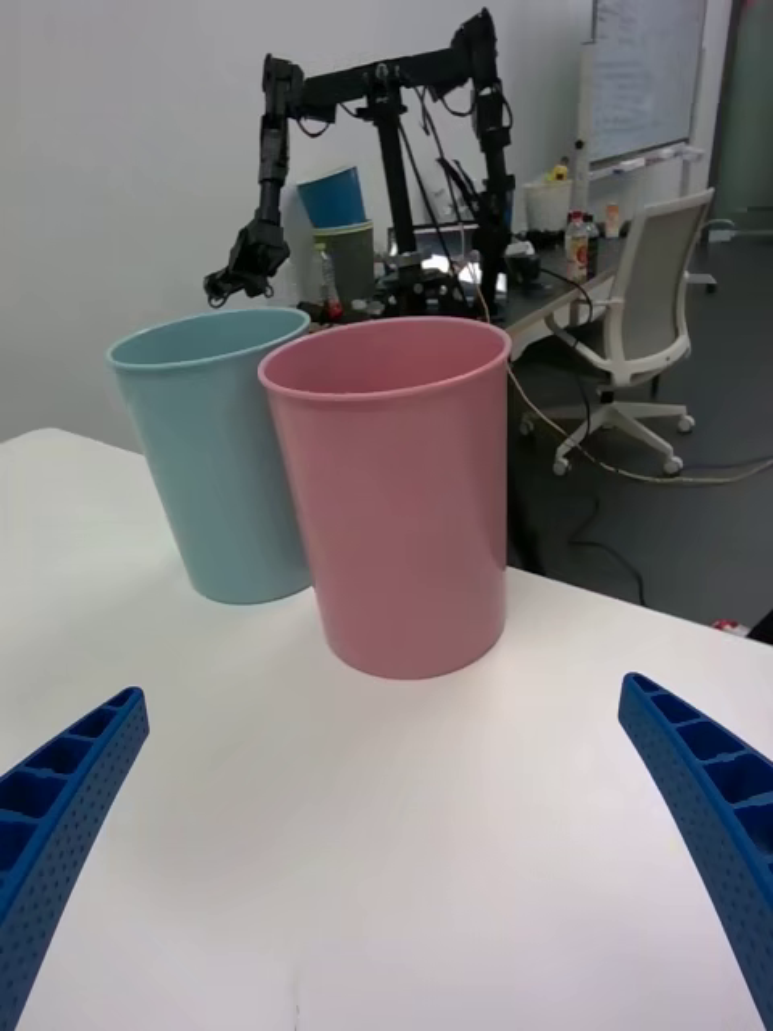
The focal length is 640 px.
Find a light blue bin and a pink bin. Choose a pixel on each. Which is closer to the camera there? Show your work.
Light blue bin: at (208, 461), depth ≈ 48.7 cm
Pink bin: at (396, 500), depth ≈ 38.0 cm
Comparison: 38.0 < 48.7
Closer to the camera: pink bin
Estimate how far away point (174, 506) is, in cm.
52.8
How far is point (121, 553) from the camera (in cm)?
66.3
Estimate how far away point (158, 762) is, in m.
0.423
